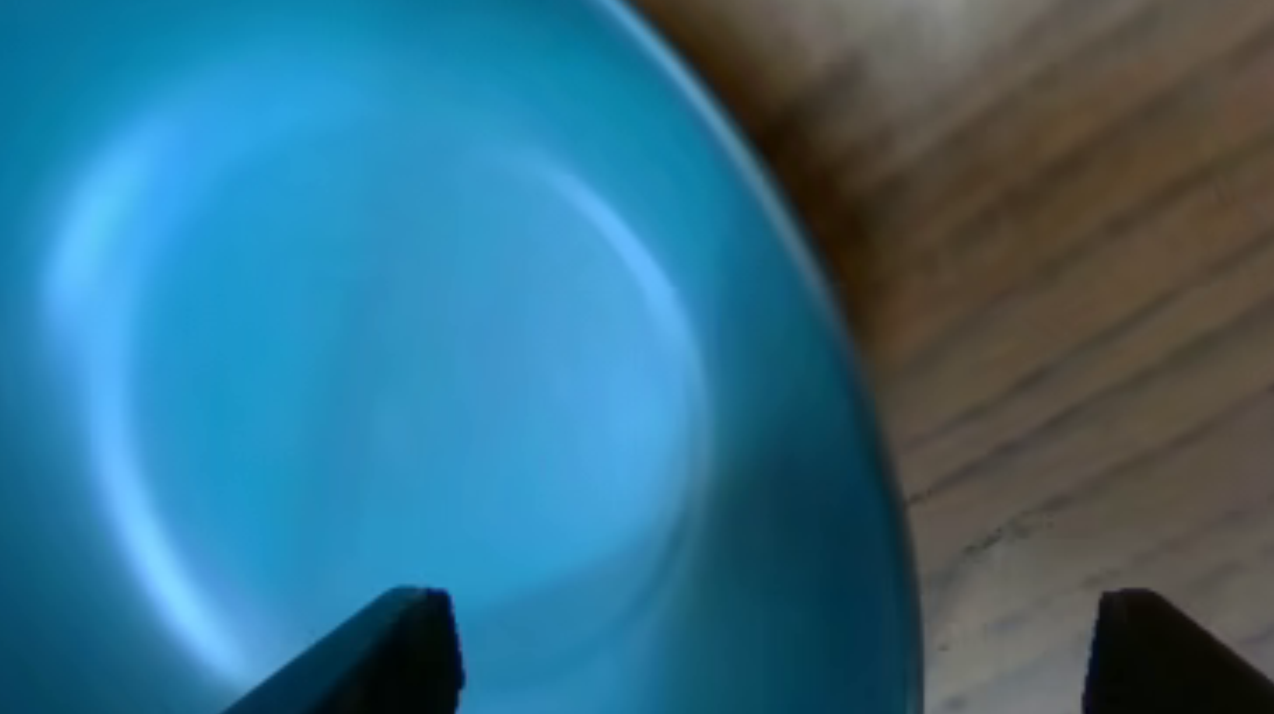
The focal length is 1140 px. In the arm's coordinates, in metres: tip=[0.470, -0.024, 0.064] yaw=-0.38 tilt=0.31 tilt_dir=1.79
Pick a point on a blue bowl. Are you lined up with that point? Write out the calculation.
Blue bowl: pixel (239, 292)
Where the gripper would land: (838, 414)
Error right in the picture ≈ -0.098 m
Error up in the picture ≈ 0.010 m
Picture right, in the arm's axes = (cos(yaw), sin(yaw)) = (cos(-0.38), sin(-0.38)) = (0.929, -0.371)
Picture up, in the arm's axes = (-sin(yaw), cos(yaw)) = (0.371, 0.929)
Move = error right × picture right + error up × picture up = -0.098 × (0.929, -0.371) + 0.010 × (0.371, 0.929) = (-0.087, 0.046) m
New position = tip + move = (0.470, -0.024) + (-0.087, 0.046) = (0.383, 0.022) m
Distance to move = √((-0.087)² + 0.046²) = 0.098 m
Lined up (within 0.02 m)? 0.098 ≥ 0.02, so no
